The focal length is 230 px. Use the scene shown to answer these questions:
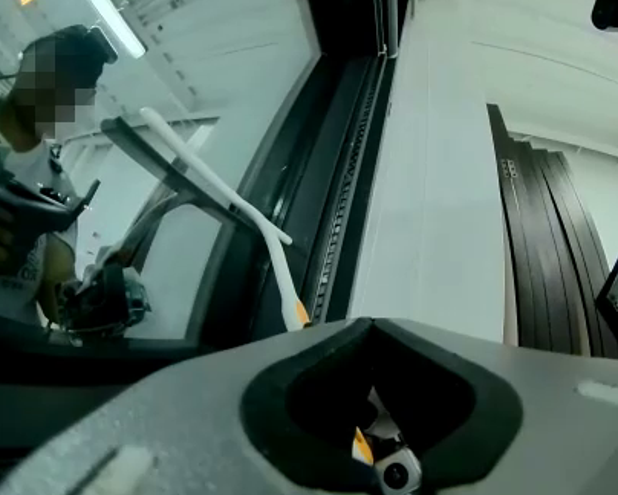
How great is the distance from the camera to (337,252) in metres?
0.333

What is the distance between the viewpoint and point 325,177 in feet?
1.176

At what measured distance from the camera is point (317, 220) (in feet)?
1.113

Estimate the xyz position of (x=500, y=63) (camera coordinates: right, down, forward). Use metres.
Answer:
(1.255, -1.251, 0.899)

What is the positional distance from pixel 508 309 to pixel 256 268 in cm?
44.7

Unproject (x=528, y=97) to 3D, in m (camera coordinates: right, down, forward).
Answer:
(1.626, -1.124, 0.999)

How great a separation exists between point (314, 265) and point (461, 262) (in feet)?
0.745

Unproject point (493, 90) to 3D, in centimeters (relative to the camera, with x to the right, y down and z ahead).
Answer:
(135.2, -117.8, 112.2)

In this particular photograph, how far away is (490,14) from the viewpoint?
2.135 ft

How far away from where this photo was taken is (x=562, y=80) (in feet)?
2.374

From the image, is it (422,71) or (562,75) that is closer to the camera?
(422,71)

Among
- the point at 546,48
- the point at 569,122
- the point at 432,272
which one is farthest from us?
the point at 569,122

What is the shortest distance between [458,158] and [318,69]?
0.399 m

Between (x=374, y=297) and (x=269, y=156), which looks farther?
(x=269, y=156)

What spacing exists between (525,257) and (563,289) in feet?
0.696

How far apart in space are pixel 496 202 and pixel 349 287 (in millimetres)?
303

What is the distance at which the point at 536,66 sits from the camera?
2.515 feet

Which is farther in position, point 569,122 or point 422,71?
point 569,122

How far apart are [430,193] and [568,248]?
47.6 centimetres

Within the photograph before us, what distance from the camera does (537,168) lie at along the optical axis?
443mm

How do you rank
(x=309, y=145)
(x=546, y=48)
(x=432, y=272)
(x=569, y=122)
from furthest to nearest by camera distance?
(x=569, y=122), (x=546, y=48), (x=309, y=145), (x=432, y=272)

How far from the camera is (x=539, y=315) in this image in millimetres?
361

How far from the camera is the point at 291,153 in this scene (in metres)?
0.402
